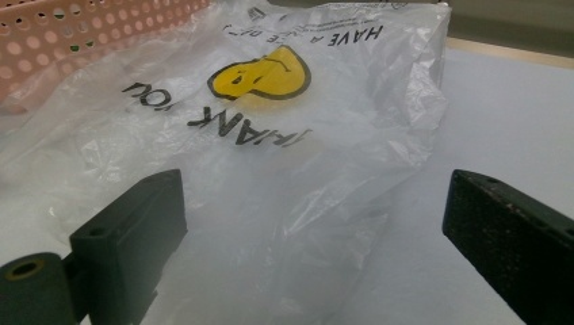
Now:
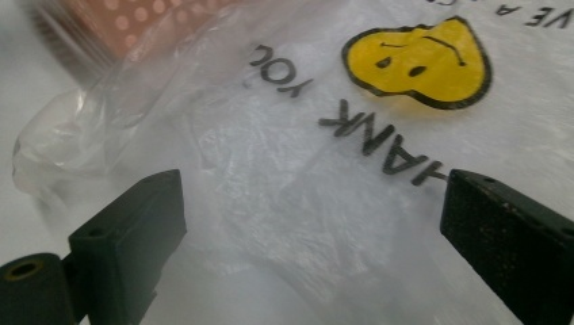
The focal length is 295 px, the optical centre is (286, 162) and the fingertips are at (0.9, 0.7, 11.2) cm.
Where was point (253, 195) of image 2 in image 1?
[130, 177]
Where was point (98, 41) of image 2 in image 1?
out of view
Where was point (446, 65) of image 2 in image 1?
[277, 72]
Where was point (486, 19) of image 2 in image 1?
[303, 45]
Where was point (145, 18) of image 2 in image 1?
[29, 69]
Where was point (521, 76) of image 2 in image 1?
[328, 73]
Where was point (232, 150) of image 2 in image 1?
[112, 153]
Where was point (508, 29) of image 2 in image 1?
[317, 49]
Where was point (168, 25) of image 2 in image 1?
[53, 74]
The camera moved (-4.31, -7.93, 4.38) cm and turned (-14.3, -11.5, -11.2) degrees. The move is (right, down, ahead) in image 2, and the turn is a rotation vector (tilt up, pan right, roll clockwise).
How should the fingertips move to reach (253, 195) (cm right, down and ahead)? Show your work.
In image 1: (130, 177)
Lens distortion: small
Without the rotation = (130, 177) rotated by (14.3, 11.5, 11.2) degrees = (203, 81)
Disparity in y = 81 - 195 = -114 px
Pixels from centre = 81 - 162 = -81 px
Depth = (focal length * move down - pixels from centre * move ahead) / disparity = (295 * (-7.93) - (-81) * 4.38) / (-114) = (-2339.35 - (-354.78)) / (-114) = -1984.57 / (-114) = 17.4 cm
Right of the camera = (x - centre x) * depth / focal length = (253 - 286) * 17.4 / 295 = -1.9 cm
Down from the camera = (y - centre y) * depth / focal length = (195 - 162) * 17.4 / 295 = 1.9 cm
From the fingertips = (right, down, depth) - fingertips = (-1.9, 1.9, 17.4) - (0.9, 0.7, 11.2) = (-2.8, 1.2, 6.2) cm
Would the fingertips close on that exact spot? no
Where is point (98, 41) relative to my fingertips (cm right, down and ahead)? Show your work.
In image 1: out of view, so can't triangulate
Estimated depth: about 24.0 cm
Right of the camera: about -15.5 cm
Down from the camera: about -9.9 cm
From the fingertips = (right, down, depth) - fingertips = (-15.5, -9.9, 24.0) - (0.9, 0.7, 11.2) = (-16.4, -10.6, 12.8) cm
Would the fingertips close on that exact spot? no
